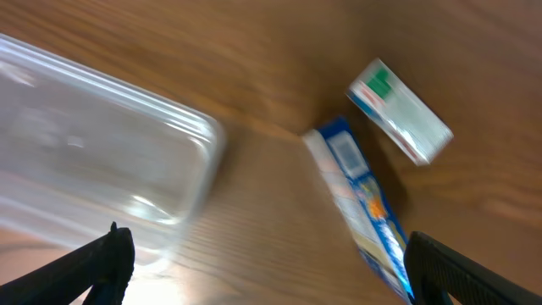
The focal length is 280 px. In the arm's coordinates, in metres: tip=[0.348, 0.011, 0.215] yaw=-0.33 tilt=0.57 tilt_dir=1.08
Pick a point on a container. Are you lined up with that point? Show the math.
Container: pixel (110, 151)
Going straight down, the gripper lands at: (249, 207)
Gap right in the image ≈ -0.155 m
Gap up in the image ≈ 0.061 m
Image right, in the arm's axes = (cos(yaw), sin(yaw)) = (cos(-0.33), sin(-0.33)) = (0.946, -0.324)
Image up, in the arm's axes = (-sin(yaw), cos(yaw)) = (0.324, 0.946)
Move = gap right × image right + gap up × image up = -0.155 × (0.946, -0.324) + 0.061 × (0.324, 0.946) = (-0.127, 0.108) m
Target = tip + move = (0.348, 0.011) + (-0.127, 0.108) = (0.221, 0.119) m
Length of the move = √((-0.127)² + 0.108²) = 0.167 m
Lined up (within 0.02 m)? 0.167 ≥ 0.02, so no
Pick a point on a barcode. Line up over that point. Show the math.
Barcode: pixel (343, 145)
Going straight down, the gripper lands at: (249, 207)
Gap right in the image ≈ 0.074 m
Gap up in the image ≈ 0.057 m
Image right, in the arm's axes = (cos(yaw), sin(yaw)) = (cos(-0.33), sin(-0.33)) = (0.946, -0.324)
Image up, in the arm's axes = (-sin(yaw), cos(yaw)) = (0.324, 0.946)
Move = gap right × image right + gap up × image up = 0.074 × (0.946, -0.324) + 0.057 × (0.324, 0.946) = (0.088, 0.030) m
Target = tip + move = (0.348, 0.011) + (0.088, 0.030) = (0.436, 0.041) m
Length of the move = √(0.088² + 0.030²) = 0.093 m
Already lined up (within 0.02 m)? 0.093 ≥ 0.02, so no
